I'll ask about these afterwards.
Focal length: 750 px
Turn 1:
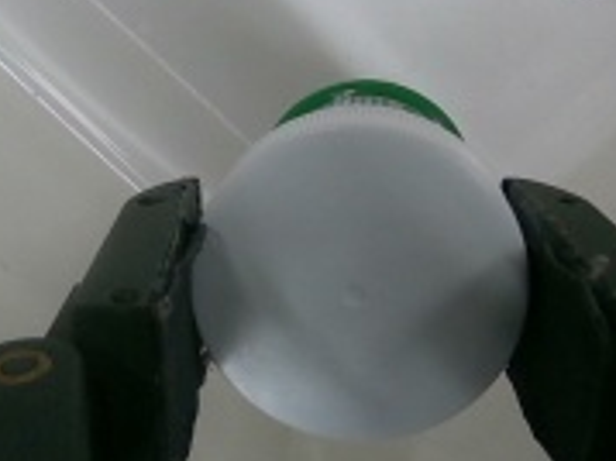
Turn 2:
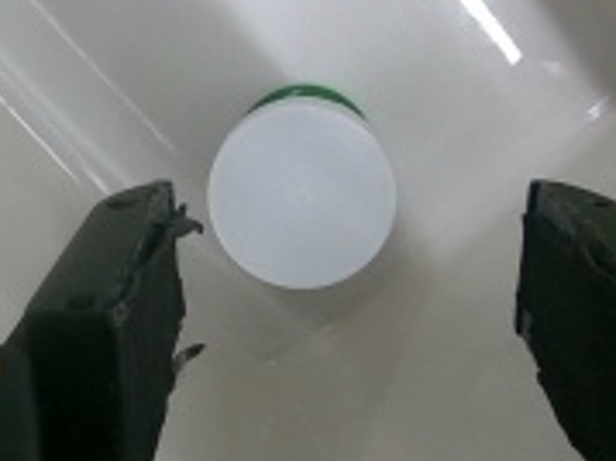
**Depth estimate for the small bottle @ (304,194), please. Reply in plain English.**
About 15.5 centimeters from the camera.

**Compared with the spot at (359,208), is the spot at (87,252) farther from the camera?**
no

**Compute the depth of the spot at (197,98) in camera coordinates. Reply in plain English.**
About 20.7 centimeters from the camera.

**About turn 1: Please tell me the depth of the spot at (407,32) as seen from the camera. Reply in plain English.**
That's 18.5 centimeters.

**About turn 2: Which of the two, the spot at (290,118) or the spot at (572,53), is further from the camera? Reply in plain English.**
The spot at (572,53) is the more distant one.

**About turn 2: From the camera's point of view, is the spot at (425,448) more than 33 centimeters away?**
no

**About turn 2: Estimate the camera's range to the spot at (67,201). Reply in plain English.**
20.9 centimeters from the camera.

